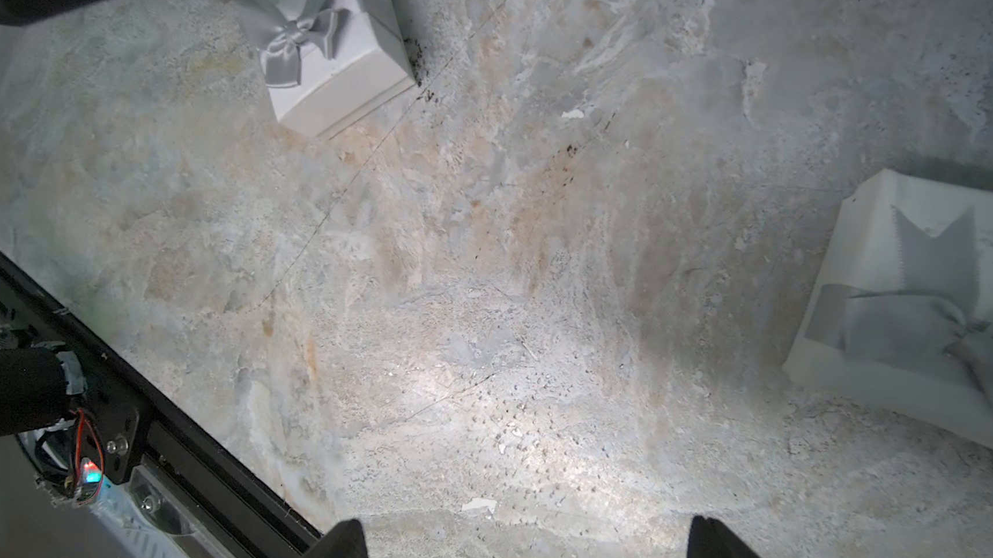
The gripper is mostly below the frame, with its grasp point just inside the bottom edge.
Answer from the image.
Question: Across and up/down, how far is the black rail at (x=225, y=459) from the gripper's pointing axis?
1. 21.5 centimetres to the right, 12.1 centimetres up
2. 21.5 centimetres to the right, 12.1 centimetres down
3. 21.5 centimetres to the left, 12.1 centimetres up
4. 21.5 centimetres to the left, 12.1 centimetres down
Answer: 4.

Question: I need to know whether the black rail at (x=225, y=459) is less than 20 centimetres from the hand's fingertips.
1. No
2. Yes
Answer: 1.

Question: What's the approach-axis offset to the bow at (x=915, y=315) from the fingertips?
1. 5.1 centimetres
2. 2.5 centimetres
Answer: 1.

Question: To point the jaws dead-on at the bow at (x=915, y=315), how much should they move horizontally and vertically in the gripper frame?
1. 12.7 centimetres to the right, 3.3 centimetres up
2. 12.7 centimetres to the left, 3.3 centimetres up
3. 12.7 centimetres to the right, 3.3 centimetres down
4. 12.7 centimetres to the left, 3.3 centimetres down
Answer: 1.

